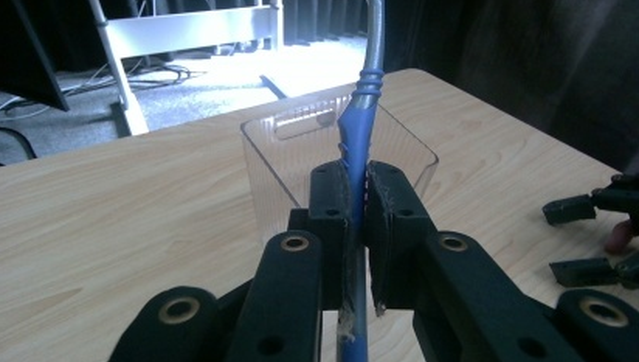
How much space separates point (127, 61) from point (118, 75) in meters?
0.47

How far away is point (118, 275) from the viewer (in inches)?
10.43

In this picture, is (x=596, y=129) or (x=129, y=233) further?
(x=596, y=129)

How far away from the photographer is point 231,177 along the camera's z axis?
36.2cm

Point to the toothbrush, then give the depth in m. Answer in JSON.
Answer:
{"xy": [359, 126], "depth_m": 0.109}

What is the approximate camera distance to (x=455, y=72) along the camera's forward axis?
1.56m

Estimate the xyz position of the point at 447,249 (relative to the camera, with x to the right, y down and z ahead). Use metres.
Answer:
(0.027, 0.014, 0.070)

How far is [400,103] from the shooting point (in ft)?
1.70

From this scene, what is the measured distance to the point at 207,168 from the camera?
0.37 meters

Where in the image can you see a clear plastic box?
[397, 160]

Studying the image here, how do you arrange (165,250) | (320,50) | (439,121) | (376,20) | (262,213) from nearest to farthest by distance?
1. (376,20)
2. (262,213)
3. (165,250)
4. (439,121)
5. (320,50)

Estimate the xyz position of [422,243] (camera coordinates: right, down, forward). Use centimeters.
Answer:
(2.3, 1.4, 7.5)

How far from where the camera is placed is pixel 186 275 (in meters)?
0.27

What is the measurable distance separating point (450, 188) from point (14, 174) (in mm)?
456

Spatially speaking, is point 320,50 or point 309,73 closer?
point 309,73

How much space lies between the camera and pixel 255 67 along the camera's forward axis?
2.04 m

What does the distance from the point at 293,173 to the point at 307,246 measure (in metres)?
0.21

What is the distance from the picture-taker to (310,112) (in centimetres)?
25.8

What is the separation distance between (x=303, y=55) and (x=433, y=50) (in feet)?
3.19
